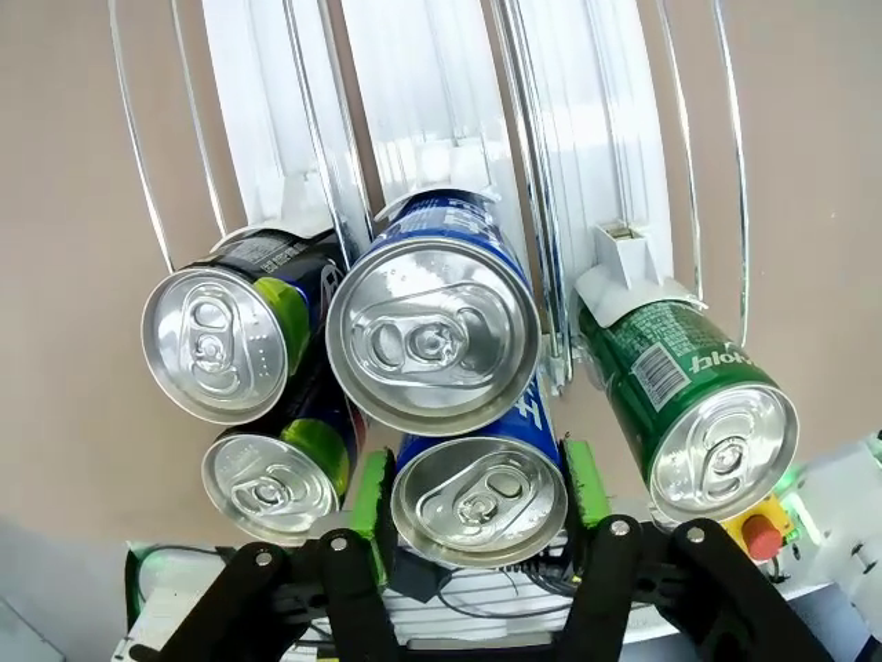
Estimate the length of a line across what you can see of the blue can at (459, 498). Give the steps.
Physical size ≈ 4.9 cm
Edge pixels: (397, 526), (560, 456)
Apparent size = √((560 - 397)² + (526 - 456)²) = 177 px
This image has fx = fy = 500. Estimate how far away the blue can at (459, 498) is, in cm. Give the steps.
Depth = focal length × physical size / apparent size = 500 × 4.9 / 177 = 13.8 cm
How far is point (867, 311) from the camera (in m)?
0.25
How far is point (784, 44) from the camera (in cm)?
19.2
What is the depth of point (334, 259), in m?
0.20
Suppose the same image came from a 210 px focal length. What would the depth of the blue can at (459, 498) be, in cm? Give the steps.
Depth = focal length × physical size / apparent size = 210 × 4.9 / 177 = 5.8 cm
